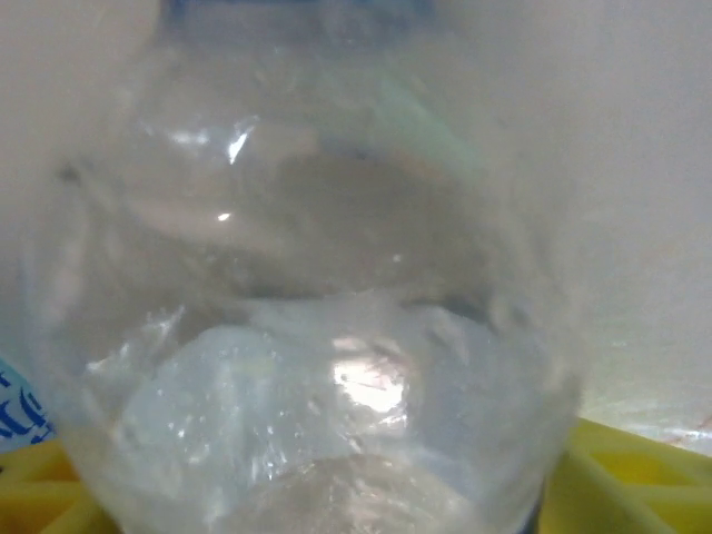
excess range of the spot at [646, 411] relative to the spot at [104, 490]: 2.9 centimeters
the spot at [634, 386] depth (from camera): 8.7 centimeters
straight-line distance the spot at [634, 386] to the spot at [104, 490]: 9.5 centimeters
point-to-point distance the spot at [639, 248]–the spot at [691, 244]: 0.8 centimeters
